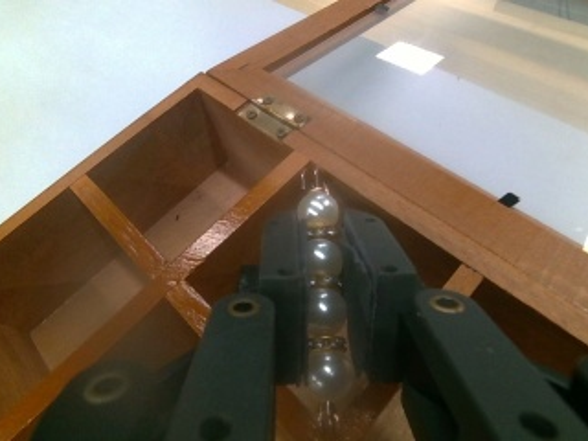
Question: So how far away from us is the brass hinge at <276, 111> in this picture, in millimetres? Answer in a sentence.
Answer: From the viewpoint of this photo, the brass hinge at <276, 111> is 149mm away.

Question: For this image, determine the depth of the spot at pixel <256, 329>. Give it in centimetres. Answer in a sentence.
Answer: The depth of the spot at pixel <256, 329> is 6cm.

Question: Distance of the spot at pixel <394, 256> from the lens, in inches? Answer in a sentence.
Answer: The spot at pixel <394, 256> lies at roughly 3in from the camera.

